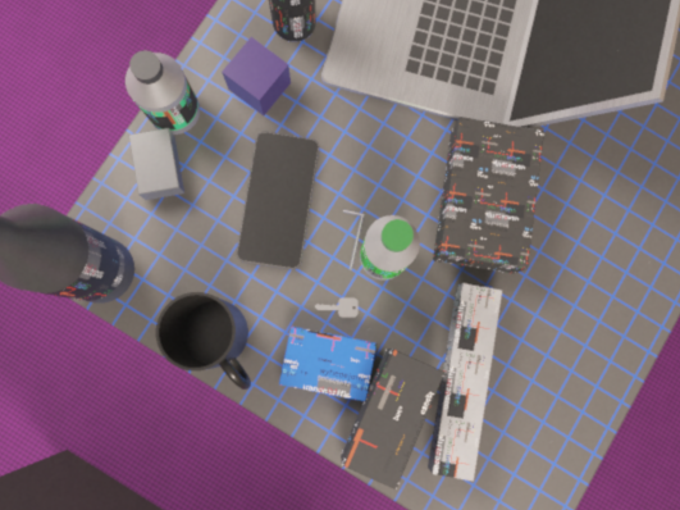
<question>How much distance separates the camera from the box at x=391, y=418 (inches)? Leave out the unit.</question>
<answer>27.4</answer>
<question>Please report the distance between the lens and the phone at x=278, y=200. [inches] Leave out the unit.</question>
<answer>30.9</answer>
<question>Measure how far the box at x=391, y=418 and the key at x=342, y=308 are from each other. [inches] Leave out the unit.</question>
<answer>5.7</answer>
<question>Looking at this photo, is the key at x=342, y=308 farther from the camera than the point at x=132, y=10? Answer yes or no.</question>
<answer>no</answer>
